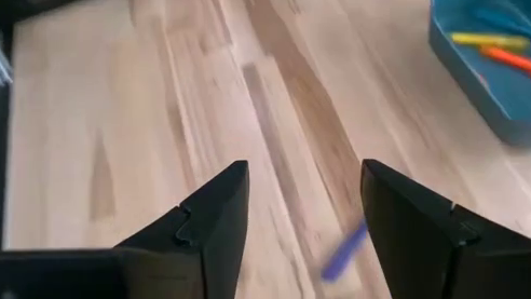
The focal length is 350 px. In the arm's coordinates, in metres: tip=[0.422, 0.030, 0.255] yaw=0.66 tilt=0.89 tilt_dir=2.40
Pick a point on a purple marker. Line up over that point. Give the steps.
Purple marker: at (343, 250)
Where the gripper would land: (344, 264)
Error right in the picture ≈ 0.001 m
Error up in the picture ≈ 0.012 m
Picture right, in the arm's axes = (cos(yaw), sin(yaw)) = (cos(0.66), sin(0.66)) = (0.790, 0.613)
Picture up, in the arm's axes = (-sin(yaw), cos(yaw)) = (-0.613, 0.790)
Move = error right × picture right + error up × picture up = 0.001 × (0.790, 0.613) + 0.012 × (-0.613, 0.790) = (-0.007, 0.010) m
Goal = tip + move = (0.422, 0.030) + (-0.007, 0.010) = (0.415, 0.040) m
Length of the move = √((-0.007)² + 0.010²) = 0.012 m
Already lined up (within 0.02 m)? 0.012 < 0.02, so yes
